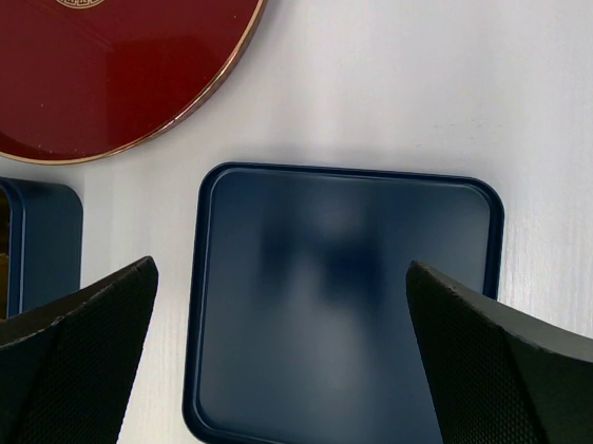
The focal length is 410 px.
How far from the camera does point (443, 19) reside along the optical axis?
252 millimetres

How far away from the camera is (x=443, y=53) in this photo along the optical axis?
25.2cm

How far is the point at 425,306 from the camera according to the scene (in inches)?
5.21

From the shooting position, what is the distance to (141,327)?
135 millimetres

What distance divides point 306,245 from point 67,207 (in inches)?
6.57

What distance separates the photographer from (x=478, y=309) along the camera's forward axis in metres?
0.100

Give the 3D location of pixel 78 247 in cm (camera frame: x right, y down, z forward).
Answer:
(-15.7, 1.8, 29.2)

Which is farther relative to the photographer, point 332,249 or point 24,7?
point 24,7

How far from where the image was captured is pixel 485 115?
247 mm

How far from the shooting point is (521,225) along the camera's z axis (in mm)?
244

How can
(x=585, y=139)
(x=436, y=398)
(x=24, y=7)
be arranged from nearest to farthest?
1. (x=436, y=398)
2. (x=585, y=139)
3. (x=24, y=7)

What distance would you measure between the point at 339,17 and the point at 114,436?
0.834ft

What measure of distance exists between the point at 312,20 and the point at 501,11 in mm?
113

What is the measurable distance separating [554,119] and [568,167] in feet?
0.094

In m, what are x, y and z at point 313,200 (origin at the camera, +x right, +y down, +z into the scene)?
(0.011, -0.013, 0.265)

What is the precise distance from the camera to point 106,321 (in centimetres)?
10.8

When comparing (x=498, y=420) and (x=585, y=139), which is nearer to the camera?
(x=498, y=420)

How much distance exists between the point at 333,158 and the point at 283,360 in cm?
13.4

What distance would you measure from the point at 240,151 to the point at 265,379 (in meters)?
0.151

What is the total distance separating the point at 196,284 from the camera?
0.278 metres

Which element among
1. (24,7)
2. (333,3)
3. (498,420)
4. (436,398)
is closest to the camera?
(498,420)

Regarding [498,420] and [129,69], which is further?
[129,69]

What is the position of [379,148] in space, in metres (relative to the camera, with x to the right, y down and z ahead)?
(0.051, -0.046, 0.258)
